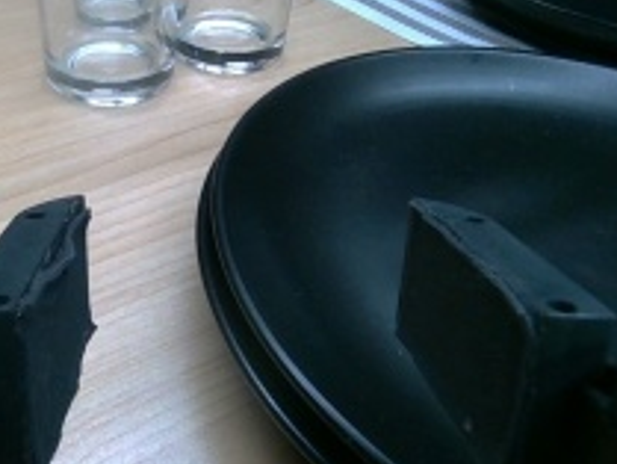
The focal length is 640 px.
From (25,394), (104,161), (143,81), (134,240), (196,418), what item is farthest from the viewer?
(143,81)

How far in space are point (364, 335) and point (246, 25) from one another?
17.1 cm

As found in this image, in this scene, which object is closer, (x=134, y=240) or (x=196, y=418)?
(x=196, y=418)

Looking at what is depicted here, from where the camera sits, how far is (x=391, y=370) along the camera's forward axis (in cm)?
15.8

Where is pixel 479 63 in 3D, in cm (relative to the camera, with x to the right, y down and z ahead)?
(6.4, -6.4, 25.9)

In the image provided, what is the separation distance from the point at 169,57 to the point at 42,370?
219 mm

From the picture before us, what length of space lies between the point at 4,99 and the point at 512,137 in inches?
7.91

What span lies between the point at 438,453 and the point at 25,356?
8.6cm

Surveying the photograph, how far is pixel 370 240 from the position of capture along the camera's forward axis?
0.641ft

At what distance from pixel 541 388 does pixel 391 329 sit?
0.095 metres

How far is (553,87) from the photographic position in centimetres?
26.2

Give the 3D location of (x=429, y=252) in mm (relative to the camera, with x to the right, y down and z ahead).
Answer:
(17, 3, 97)

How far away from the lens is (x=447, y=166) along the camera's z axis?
9.03 inches

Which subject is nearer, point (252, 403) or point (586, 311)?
point (586, 311)

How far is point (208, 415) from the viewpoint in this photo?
0.523 ft

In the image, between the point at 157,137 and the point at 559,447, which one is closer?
the point at 559,447

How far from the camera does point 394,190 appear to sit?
215 mm

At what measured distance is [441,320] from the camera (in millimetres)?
94

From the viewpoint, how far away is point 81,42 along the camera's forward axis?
0.239 meters

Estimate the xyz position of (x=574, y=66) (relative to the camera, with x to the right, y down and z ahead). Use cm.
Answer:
(9.8, -6.3, 26.3)

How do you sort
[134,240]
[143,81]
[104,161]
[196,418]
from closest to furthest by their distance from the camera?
[196,418]
[134,240]
[104,161]
[143,81]

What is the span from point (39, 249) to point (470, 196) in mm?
167

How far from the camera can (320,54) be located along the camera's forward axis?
32.9 centimetres
